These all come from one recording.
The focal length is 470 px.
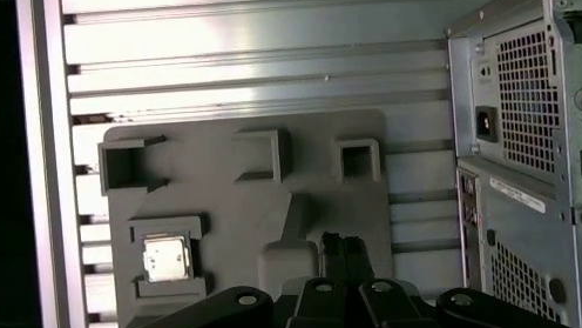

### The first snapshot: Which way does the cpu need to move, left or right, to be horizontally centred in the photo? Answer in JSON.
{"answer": "right"}

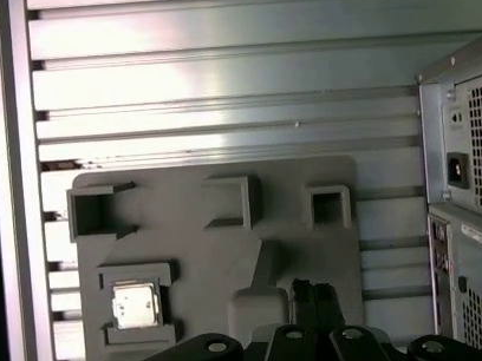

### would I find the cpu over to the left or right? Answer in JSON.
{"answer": "left"}

